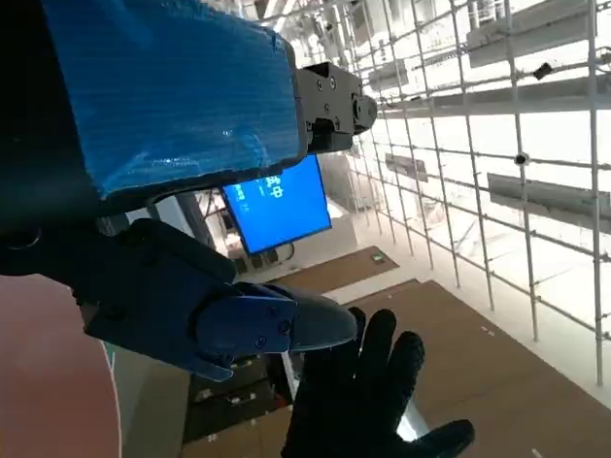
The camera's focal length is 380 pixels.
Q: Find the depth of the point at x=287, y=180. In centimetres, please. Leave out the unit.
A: 133.7
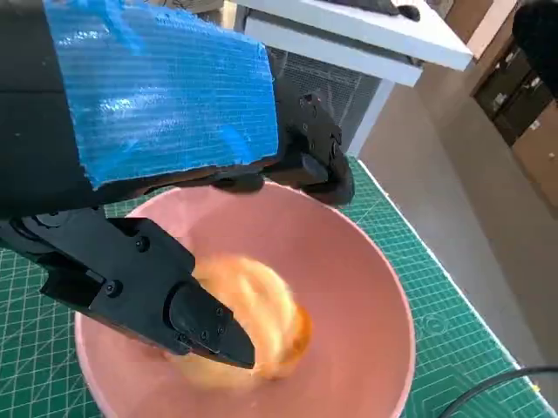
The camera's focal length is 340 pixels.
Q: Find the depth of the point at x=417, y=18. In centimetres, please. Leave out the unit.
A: 103.0
